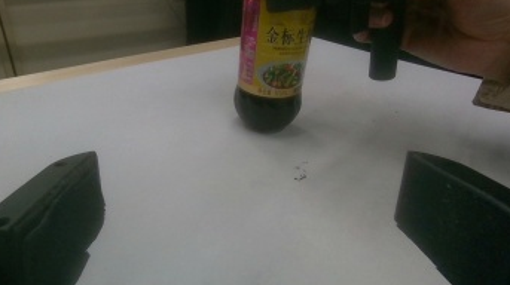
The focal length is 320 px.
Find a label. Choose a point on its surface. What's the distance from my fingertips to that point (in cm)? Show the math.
Where the fingertips would meet: at (243, 165), depth ~ 11.4 cm
Label: at (275, 31), depth ~ 25.8 cm
Forward = object depth - fingertip depth = 25.8 - 11.4 = 14.4 cm
Right of the fingertips ~ 3.9 cm
Down from the fingertips ~ -9.8 cm
Distance = sqrt(forward**2 + right**2 + down**2) = sqrt(14.4**2 + 3.9**2 + (-9.8)**2) = 17.8 cm
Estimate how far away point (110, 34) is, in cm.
160.4
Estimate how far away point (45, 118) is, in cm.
31.9
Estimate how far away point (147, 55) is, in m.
0.567
